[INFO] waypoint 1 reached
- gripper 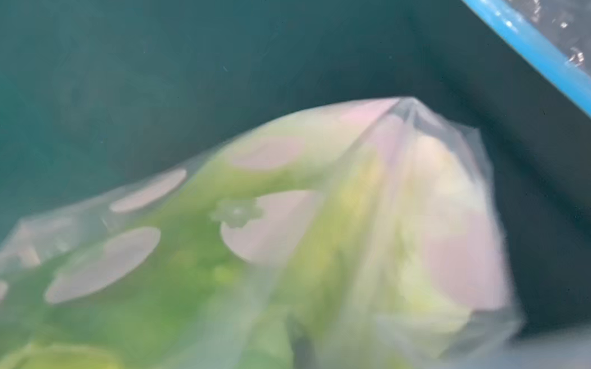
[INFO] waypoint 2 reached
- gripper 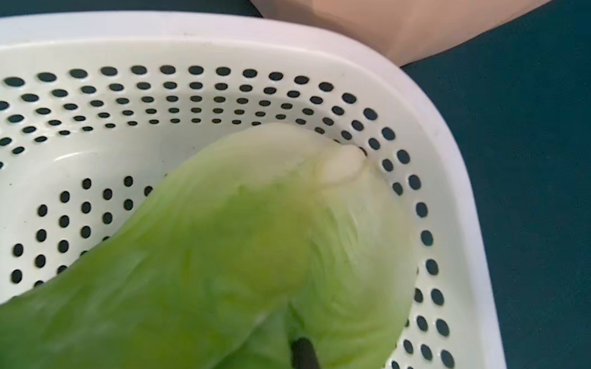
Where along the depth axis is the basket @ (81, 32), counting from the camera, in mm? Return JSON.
{"value_mm": 130}
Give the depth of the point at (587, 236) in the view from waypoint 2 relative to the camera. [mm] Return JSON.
{"value_mm": 281}
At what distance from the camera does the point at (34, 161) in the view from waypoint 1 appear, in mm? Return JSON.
{"value_mm": 233}
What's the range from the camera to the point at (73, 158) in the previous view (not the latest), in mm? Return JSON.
{"value_mm": 230}
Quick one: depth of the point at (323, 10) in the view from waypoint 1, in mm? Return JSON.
{"value_mm": 230}
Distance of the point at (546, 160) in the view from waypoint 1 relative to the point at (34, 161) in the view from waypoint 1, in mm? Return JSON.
{"value_mm": 299}
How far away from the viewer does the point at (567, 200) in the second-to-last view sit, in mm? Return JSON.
{"value_mm": 200}
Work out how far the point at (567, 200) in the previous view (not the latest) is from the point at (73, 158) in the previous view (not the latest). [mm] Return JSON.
{"value_mm": 279}
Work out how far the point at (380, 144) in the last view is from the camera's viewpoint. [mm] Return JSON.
{"value_mm": 185}
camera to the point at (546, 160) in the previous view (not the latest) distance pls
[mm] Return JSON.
{"value_mm": 204}
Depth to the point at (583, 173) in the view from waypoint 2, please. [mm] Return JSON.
{"value_mm": 287}
